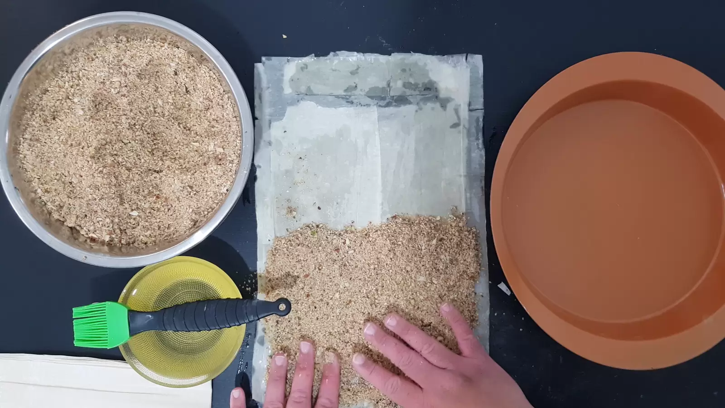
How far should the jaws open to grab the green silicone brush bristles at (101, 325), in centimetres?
around 4 centimetres
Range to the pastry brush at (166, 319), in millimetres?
around 439 millimetres
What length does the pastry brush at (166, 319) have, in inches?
around 8 inches
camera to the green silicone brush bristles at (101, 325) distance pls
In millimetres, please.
around 440 millimetres
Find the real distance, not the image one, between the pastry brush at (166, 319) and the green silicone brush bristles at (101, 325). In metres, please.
around 0.06 metres
